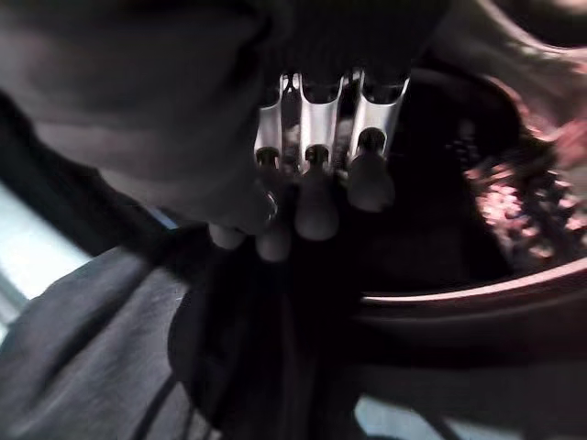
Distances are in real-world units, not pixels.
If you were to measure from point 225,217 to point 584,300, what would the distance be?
12.3 cm

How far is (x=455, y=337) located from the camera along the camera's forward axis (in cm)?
11.5

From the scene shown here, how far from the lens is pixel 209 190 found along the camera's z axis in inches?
2.84

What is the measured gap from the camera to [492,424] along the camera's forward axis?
4.00 inches

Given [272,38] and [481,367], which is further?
[481,367]

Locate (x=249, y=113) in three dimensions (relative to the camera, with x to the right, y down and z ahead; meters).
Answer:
(-0.007, -0.027, 0.065)

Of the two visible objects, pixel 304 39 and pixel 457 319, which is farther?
pixel 457 319

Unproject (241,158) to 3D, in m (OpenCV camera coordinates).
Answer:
(-0.009, -0.019, 0.072)

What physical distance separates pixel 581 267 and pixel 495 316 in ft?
0.10

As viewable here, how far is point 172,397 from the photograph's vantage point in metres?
0.10

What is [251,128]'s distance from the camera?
0.07m

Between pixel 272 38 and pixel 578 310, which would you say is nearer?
pixel 272 38

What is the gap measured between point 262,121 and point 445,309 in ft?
0.34

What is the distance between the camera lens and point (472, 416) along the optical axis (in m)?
0.10

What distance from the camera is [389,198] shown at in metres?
0.10

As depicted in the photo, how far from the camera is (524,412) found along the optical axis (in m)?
0.10

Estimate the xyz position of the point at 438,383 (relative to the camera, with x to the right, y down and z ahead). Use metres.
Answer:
(0.061, 0.057, 0.111)

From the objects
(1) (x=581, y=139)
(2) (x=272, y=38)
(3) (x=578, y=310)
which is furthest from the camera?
(1) (x=581, y=139)

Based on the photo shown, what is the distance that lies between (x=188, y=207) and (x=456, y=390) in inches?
4.55

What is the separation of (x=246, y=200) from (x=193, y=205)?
0.055ft

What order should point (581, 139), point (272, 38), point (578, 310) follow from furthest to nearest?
point (581, 139) → point (578, 310) → point (272, 38)

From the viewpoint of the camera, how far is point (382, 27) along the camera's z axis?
0.06m

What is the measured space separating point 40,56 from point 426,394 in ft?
0.46
